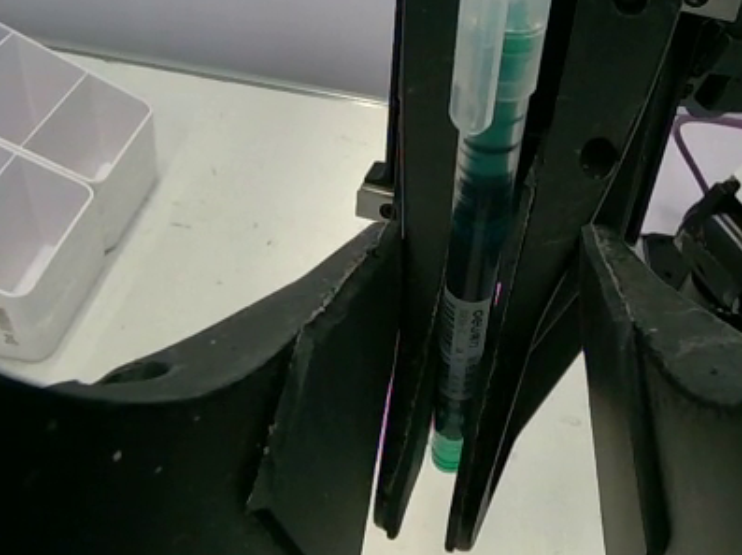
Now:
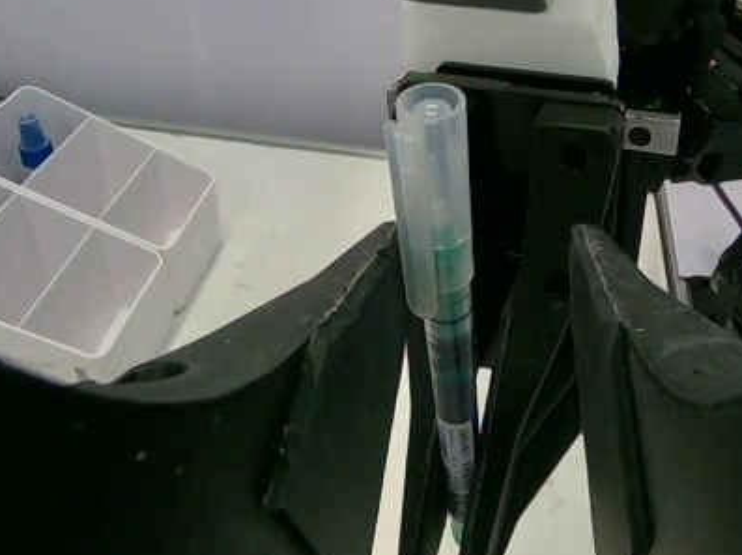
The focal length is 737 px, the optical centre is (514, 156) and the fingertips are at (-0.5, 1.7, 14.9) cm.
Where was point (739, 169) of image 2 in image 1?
[741, 98]
